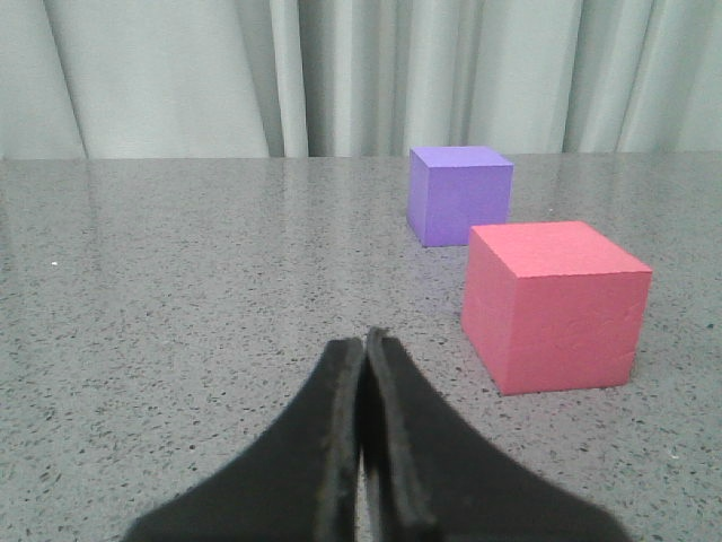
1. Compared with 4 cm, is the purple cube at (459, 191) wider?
yes
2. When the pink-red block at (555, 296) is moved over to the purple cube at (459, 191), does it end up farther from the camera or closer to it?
farther
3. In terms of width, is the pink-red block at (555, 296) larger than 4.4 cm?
yes
